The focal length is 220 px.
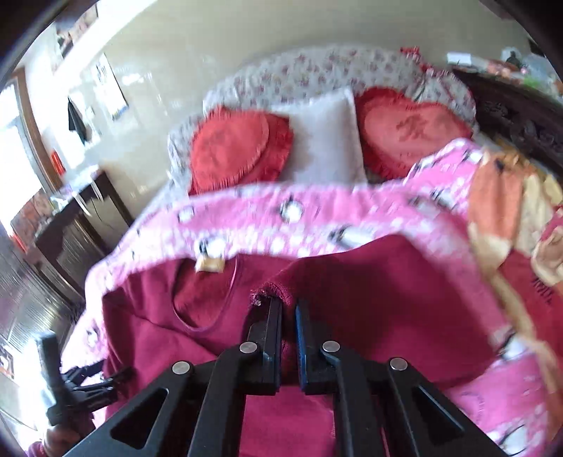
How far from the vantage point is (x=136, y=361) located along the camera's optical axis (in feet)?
0.683

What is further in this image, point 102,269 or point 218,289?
point 102,269

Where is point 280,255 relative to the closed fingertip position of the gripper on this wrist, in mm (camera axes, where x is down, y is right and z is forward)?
(-31, -4, 108)

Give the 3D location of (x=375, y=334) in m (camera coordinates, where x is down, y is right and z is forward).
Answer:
(0.053, 0.058, 0.120)

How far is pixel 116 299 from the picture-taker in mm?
270

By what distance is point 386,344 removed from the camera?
0.376ft

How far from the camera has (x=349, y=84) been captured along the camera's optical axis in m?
0.564

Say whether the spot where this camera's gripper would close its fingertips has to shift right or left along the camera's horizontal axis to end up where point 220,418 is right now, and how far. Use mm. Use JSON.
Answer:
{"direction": "left", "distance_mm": 17}

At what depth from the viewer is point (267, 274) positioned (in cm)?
21.9

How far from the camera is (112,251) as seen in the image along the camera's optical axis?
1875mm

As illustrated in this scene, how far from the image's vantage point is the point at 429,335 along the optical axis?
4.17 inches

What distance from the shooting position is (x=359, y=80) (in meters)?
0.549

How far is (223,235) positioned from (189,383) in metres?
0.267

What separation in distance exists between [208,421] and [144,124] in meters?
1.511

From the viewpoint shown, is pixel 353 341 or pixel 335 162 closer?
pixel 353 341

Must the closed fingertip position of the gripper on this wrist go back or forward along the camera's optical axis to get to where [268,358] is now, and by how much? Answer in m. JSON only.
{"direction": "back", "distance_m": 0.059}

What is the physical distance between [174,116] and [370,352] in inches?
53.18

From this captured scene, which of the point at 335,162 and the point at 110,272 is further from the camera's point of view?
the point at 335,162

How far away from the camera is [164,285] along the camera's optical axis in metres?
0.256

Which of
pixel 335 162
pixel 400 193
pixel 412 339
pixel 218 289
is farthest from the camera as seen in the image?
pixel 335 162

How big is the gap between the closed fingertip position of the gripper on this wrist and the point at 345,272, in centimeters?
4.6

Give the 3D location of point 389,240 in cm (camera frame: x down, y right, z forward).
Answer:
(-0.7, 7.9, 14.7)

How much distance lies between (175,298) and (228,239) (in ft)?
0.356

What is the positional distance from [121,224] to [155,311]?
1.864 meters

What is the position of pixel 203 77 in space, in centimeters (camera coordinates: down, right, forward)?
(-87.2, -40.1, 78.6)

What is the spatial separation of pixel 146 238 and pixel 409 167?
698 millimetres

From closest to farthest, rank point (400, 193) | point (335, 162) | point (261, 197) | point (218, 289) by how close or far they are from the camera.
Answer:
point (218, 289) < point (400, 193) < point (261, 197) < point (335, 162)
